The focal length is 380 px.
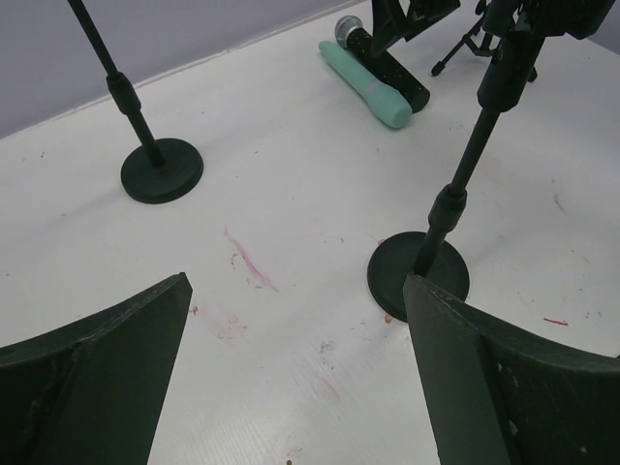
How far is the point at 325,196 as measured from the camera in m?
0.49

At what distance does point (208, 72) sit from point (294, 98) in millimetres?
170

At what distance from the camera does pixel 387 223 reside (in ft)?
1.53

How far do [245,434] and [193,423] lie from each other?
2.00 inches

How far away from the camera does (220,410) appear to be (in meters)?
0.36

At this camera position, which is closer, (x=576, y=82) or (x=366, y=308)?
(x=366, y=308)

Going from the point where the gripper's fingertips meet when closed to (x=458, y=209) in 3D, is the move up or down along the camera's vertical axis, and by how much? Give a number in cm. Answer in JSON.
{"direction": "up", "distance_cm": 4.1}

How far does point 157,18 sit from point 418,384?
64.3cm

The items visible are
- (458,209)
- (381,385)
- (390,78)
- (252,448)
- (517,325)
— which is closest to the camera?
(458,209)

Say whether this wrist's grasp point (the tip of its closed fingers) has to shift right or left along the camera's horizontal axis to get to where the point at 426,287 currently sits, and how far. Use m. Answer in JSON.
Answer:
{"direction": "right", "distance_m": 0.044}

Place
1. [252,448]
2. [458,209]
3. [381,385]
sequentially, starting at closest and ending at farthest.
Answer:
[458,209]
[252,448]
[381,385]

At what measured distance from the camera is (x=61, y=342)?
0.269ft

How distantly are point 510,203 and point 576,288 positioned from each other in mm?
124

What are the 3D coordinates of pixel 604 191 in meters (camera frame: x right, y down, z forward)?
(0.375, -0.059, 0.480)

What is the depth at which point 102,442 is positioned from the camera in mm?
88

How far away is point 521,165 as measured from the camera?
1.669ft

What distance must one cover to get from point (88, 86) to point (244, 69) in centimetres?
25.3

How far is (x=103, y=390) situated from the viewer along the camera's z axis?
88 mm

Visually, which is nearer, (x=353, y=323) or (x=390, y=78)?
(x=353, y=323)

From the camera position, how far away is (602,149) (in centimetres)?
51.8

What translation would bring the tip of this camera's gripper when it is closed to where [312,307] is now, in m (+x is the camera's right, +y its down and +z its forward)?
(0.006, 0.057, 0.260)

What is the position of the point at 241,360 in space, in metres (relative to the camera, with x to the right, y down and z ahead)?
(-0.071, 0.125, 0.381)

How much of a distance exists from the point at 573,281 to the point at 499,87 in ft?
1.00

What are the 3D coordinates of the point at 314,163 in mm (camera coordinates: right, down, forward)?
(2, -102, 524)

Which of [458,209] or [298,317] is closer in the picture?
[458,209]

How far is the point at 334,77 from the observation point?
0.63 metres

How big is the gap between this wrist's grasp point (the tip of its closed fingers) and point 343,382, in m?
0.25
